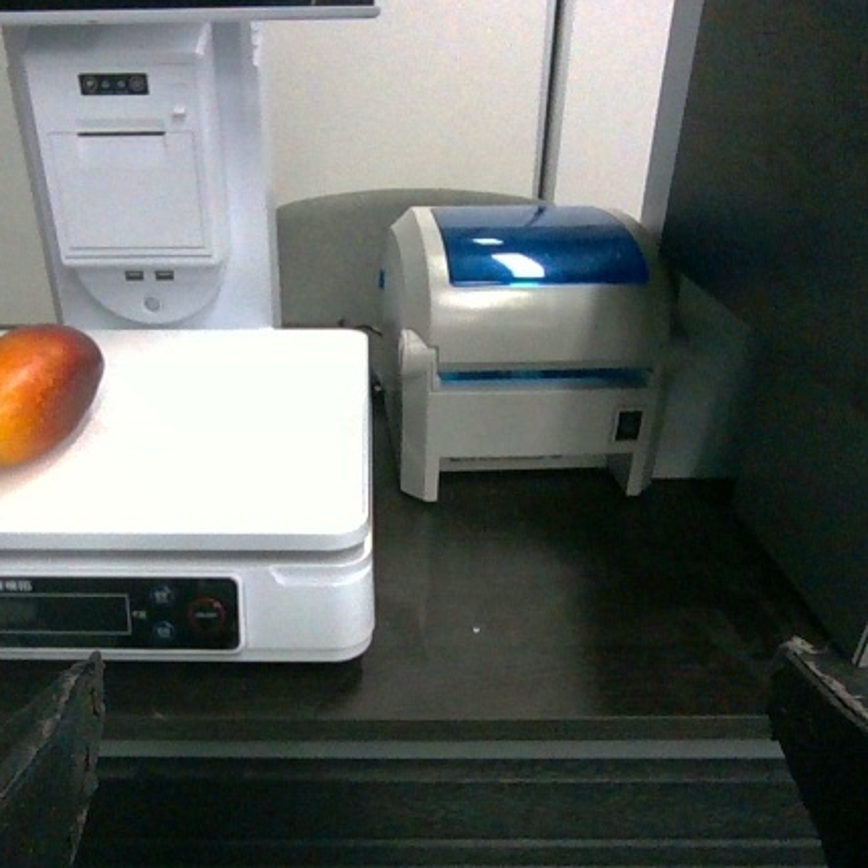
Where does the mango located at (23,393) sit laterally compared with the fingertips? left 0.175m
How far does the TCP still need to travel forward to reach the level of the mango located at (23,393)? approximately 0.296m
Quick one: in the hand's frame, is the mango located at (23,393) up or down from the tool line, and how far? down 0.086m
